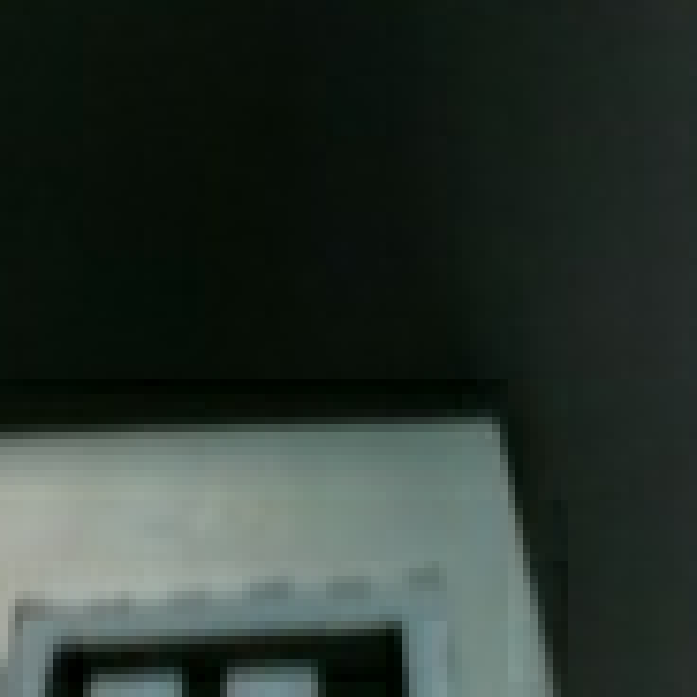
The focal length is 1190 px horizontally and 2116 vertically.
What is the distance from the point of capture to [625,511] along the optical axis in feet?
0.287

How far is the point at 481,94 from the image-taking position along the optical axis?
0.081 metres

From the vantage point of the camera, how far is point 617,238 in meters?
0.083

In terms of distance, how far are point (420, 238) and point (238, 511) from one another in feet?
0.054

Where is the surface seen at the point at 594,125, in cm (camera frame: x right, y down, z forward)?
(1.7, -0.9, 8.2)

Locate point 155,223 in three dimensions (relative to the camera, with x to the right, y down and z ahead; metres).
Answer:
(-0.013, -0.005, 0.082)

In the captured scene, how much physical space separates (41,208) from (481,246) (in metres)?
0.030

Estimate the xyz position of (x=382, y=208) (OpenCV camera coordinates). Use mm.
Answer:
(2, -5, 82)

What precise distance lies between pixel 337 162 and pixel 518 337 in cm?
1.5

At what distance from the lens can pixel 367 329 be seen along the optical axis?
0.084 m

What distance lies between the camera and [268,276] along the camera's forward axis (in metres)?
0.083

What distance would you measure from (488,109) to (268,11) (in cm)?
1.5

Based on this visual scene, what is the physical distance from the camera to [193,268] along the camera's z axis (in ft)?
0.272

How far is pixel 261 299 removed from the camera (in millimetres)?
84

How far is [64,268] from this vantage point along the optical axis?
0.083 meters

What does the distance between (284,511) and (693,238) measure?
0.030 meters

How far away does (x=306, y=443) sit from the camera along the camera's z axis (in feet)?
0.274
